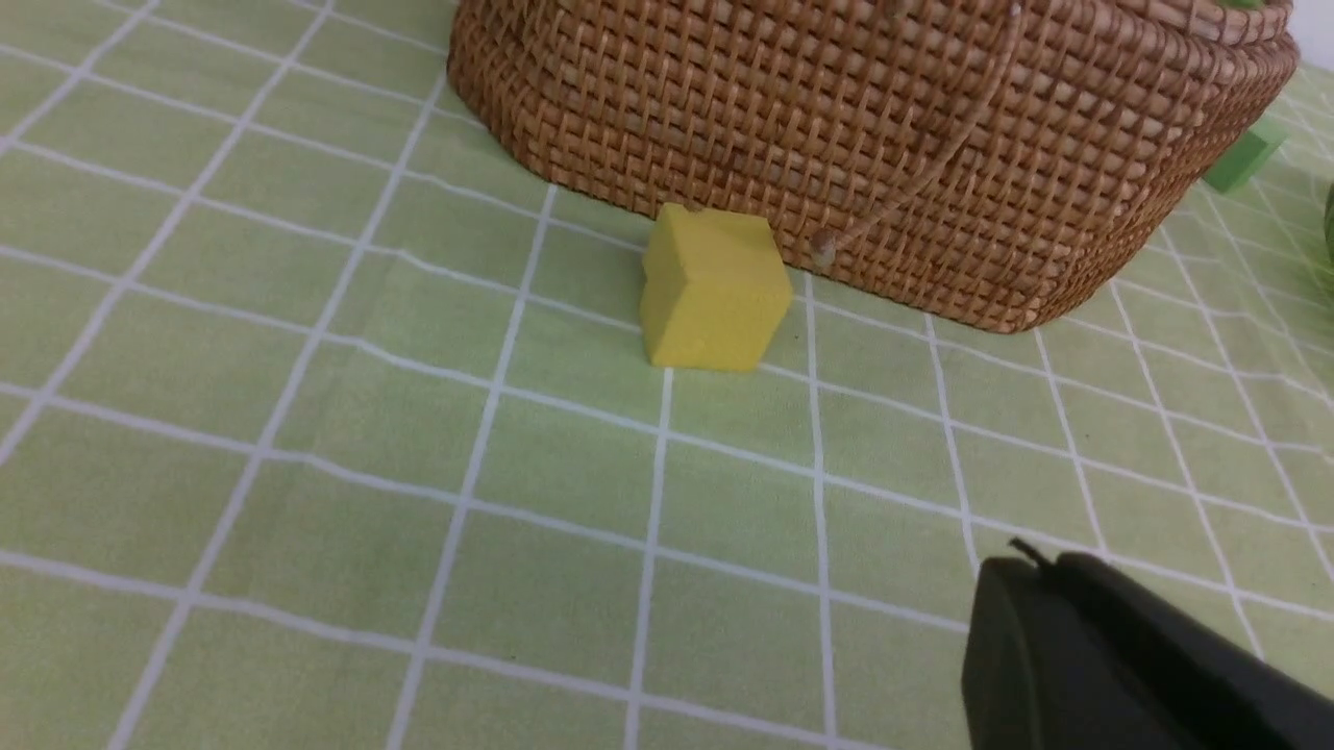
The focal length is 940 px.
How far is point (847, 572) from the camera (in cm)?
25.2
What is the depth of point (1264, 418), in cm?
35.6
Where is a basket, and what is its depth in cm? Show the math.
Location: (885, 136)
Edges: (524, 166), (1209, 166)
Size in pixels = 1209 − 524 = 685 px
Physical size ≈ 21.7 cm
Depth = focal length × physical size / size in pixels = 940 × 21.7 / 685 = 29.8 cm
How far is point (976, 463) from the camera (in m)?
0.29
